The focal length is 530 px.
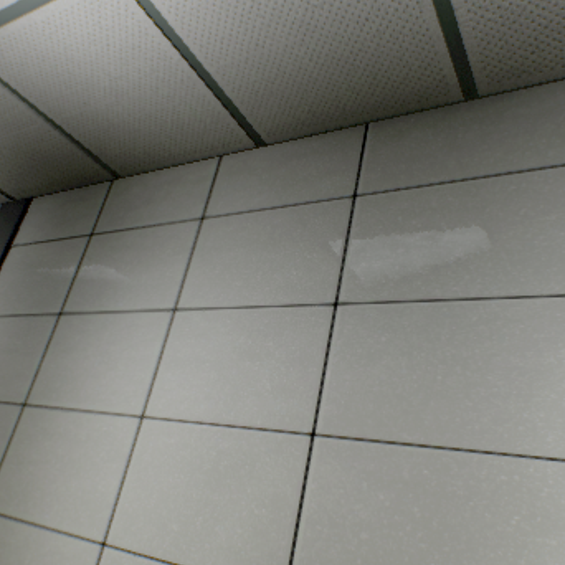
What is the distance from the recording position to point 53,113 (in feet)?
8.89

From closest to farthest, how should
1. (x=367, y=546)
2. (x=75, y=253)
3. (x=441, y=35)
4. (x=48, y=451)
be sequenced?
(x=367, y=546), (x=441, y=35), (x=48, y=451), (x=75, y=253)

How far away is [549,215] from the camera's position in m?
1.70

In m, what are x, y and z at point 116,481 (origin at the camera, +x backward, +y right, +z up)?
(-2.13, -0.66, -0.80)

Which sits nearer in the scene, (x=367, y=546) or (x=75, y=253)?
(x=367, y=546)

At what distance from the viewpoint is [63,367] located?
8.65ft

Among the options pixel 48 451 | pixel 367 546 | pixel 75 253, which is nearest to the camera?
pixel 367 546

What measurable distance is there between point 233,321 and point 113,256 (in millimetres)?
990

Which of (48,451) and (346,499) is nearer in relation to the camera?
(346,499)

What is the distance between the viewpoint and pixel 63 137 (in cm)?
289

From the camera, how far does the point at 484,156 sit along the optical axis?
194 cm

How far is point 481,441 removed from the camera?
1.49 meters

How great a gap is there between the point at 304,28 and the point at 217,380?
1.36m

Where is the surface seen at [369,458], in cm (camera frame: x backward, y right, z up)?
(-164, 28, -56)

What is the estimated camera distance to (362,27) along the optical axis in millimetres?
1884

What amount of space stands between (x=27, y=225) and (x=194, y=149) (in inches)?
56.4

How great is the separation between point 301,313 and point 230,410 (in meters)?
0.46

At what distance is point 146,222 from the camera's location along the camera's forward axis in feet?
9.31

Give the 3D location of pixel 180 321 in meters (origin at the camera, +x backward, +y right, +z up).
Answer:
(-2.36, -0.44, -0.17)

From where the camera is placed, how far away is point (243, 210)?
8.15 ft

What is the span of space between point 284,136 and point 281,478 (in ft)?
5.02

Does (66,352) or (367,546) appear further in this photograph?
(66,352)

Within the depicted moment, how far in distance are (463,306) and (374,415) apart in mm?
463
